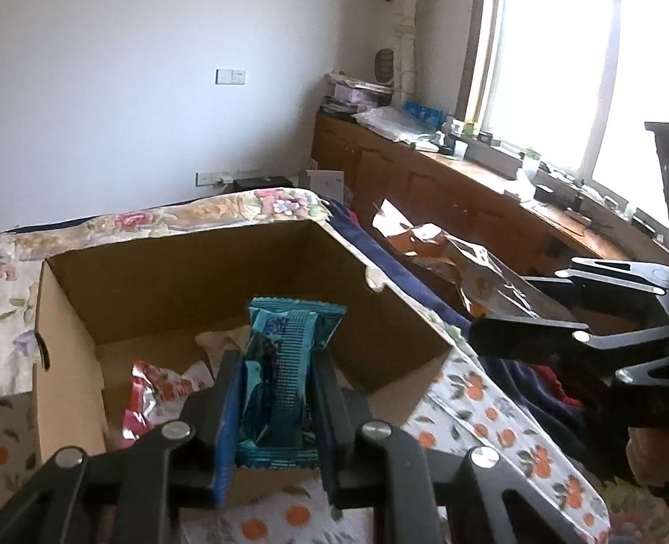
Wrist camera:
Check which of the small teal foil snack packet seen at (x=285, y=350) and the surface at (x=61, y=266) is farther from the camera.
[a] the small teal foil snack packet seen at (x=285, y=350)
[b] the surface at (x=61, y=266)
[b]
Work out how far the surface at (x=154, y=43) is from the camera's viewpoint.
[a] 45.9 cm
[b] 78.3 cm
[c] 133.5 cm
[c]
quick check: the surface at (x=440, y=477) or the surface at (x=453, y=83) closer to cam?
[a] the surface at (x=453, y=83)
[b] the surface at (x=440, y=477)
[b]
